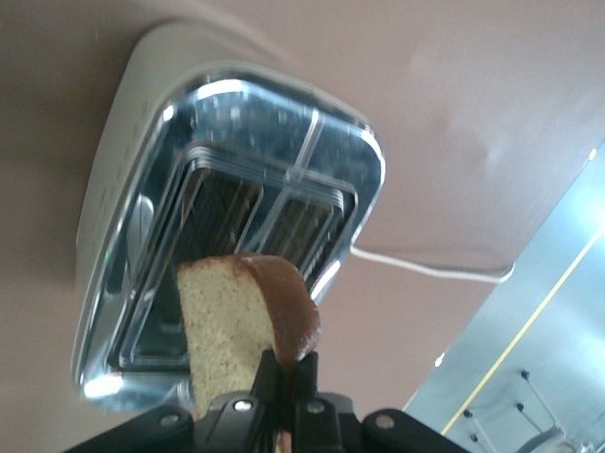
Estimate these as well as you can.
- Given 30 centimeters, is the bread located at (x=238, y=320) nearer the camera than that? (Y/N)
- Y.
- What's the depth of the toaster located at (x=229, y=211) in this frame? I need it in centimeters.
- Its depth is about 25.0 centimeters.
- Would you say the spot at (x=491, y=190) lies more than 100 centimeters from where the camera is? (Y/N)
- N.
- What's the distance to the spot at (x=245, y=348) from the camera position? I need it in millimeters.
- Roughly 172 millimeters from the viewpoint.
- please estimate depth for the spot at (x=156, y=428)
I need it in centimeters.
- 10.8 centimeters from the camera.
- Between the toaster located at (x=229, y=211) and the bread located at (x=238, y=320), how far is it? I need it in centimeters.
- About 9.2 centimeters.
